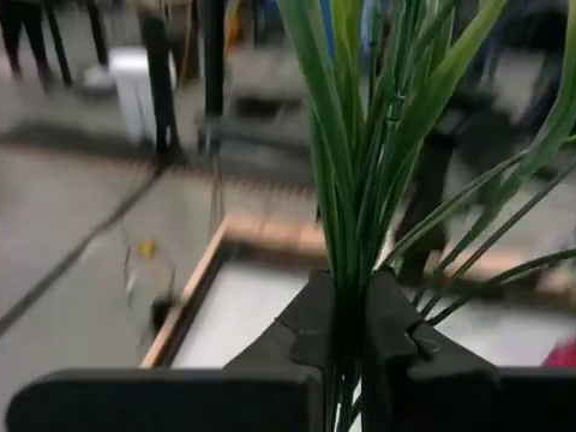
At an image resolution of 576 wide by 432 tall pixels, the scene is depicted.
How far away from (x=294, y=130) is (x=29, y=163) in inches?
104.63

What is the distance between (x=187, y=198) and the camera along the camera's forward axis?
257.4 cm

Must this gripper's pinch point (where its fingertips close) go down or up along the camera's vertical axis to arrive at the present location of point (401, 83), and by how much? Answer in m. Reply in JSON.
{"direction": "up", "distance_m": 0.054}

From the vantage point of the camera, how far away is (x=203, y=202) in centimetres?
253.8

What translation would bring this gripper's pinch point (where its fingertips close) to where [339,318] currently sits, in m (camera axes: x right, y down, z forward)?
(-0.002, 0.003, -0.020)

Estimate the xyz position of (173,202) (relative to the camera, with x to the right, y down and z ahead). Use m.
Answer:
(-0.735, -0.088, 2.529)

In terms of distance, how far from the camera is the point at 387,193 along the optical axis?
0.332ft

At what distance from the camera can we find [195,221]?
235.8 centimetres

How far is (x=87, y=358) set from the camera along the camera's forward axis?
1570 millimetres

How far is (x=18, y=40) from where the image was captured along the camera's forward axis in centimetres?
417.4

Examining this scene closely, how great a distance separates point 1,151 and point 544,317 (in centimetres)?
356.7

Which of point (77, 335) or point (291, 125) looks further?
point (77, 335)

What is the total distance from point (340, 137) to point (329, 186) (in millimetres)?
13

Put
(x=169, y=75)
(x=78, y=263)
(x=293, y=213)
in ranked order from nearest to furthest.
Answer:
(x=78, y=263) → (x=293, y=213) → (x=169, y=75)

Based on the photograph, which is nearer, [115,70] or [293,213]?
[293,213]

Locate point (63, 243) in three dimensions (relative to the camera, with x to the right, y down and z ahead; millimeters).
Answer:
(-1231, 148, 2161)

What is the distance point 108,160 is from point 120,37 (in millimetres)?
1865

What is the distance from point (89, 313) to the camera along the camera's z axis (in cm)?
175.5

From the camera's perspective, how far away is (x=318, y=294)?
89mm

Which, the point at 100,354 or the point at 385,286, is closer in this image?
the point at 385,286

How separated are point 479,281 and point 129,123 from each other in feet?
10.501

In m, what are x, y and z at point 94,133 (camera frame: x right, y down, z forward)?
(-1.636, -0.694, 3.337)

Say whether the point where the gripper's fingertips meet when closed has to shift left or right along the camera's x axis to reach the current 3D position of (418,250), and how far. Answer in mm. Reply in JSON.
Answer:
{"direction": "right", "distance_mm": 209}

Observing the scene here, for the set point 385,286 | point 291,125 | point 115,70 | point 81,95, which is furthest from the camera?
point 81,95

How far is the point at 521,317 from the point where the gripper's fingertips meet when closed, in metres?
0.739

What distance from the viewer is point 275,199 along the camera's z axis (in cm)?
254.6

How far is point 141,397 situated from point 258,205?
2.442 meters
